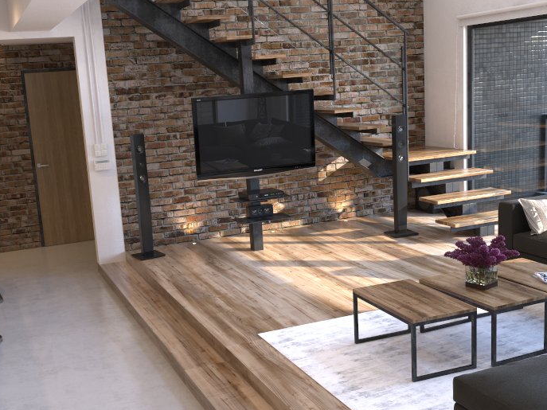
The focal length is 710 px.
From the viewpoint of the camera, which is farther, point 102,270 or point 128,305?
point 102,270

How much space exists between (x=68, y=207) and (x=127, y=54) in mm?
2511

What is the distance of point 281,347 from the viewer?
14.3 feet

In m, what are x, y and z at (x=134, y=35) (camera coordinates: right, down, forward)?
(-1.37, -1.67, 6.93)

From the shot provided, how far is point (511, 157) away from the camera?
23.9ft

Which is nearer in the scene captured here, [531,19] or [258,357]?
[258,357]

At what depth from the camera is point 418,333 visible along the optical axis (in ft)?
14.7

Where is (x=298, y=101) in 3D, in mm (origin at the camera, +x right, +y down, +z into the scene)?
(236, -970, 6680)

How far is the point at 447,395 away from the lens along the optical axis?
3.61m

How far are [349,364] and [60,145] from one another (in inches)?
220

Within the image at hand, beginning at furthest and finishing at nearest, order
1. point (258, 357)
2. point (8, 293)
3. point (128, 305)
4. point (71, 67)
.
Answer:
point (71, 67)
point (8, 293)
point (128, 305)
point (258, 357)

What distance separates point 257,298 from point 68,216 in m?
4.09

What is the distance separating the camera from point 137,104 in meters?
7.03

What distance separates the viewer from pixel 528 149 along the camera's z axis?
23.1ft

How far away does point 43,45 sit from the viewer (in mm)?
8240

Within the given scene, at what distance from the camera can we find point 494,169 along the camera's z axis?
7535 mm

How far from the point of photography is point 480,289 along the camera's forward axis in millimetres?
4162

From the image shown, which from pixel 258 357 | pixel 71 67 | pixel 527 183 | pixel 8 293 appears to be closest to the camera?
pixel 258 357

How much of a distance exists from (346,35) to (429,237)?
212 cm

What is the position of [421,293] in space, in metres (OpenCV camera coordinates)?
(0.86, 0.52, 4.15)

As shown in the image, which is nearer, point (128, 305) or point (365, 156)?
point (128, 305)

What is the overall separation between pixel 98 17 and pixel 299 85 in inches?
88.2

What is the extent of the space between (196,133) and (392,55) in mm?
2140
